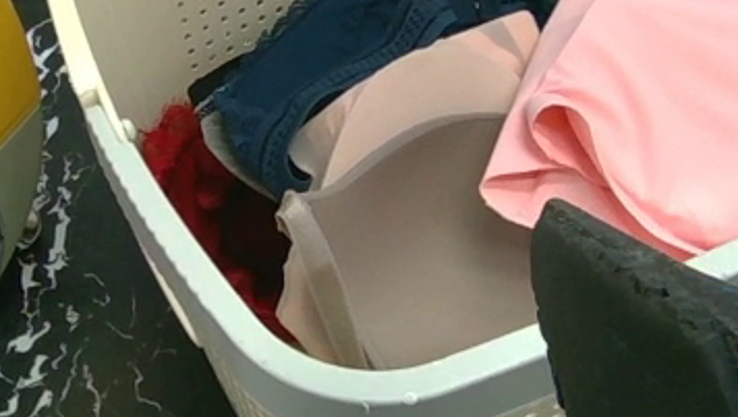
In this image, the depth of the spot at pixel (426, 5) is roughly 441 mm.
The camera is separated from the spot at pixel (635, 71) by 360 mm.
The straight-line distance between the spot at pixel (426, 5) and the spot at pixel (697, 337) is 363 mm.
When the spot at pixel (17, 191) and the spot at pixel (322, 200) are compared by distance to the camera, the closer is the spot at pixel (322, 200).
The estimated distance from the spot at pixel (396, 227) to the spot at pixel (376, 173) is 22 mm.
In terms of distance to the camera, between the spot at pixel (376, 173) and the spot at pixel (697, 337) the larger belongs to the spot at pixel (376, 173).
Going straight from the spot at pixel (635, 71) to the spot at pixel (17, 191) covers 282 mm.
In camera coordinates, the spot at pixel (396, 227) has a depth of 343 mm.
